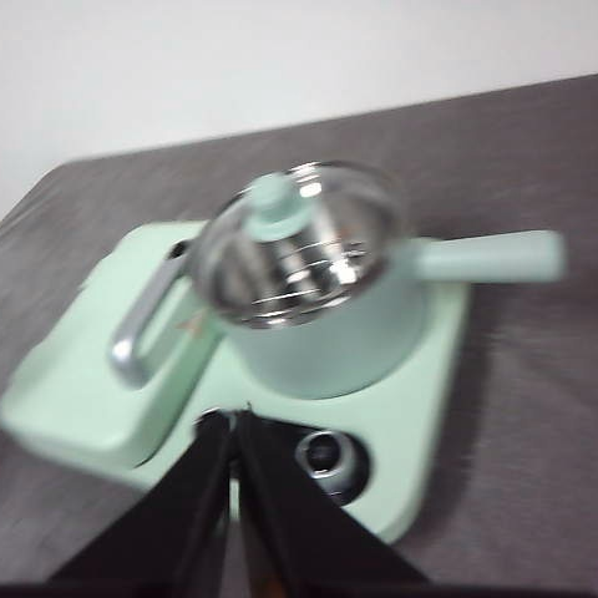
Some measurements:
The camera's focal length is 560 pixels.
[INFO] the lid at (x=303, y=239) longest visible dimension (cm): 15
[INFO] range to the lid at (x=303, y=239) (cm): 37
